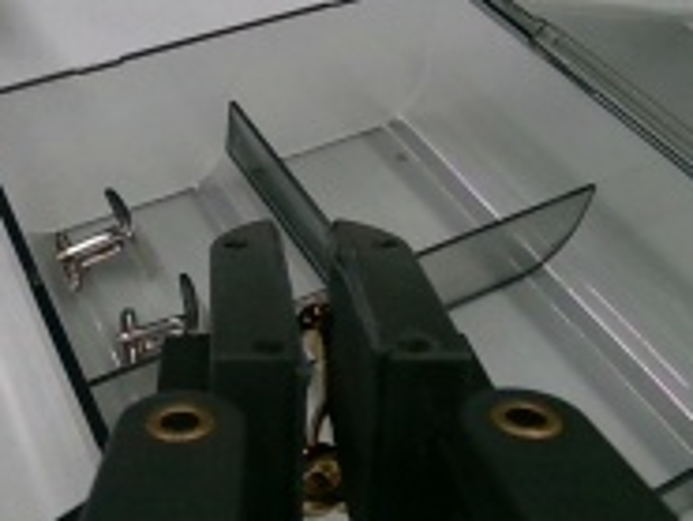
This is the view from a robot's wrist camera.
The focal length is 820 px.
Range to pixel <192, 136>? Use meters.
0.19 meters from the camera.
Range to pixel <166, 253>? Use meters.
0.19 meters from the camera.
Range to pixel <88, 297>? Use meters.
0.18 meters from the camera.
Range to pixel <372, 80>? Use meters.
0.21 meters from the camera.
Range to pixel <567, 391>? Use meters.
0.18 meters from the camera.
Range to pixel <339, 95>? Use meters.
0.21 meters from the camera.
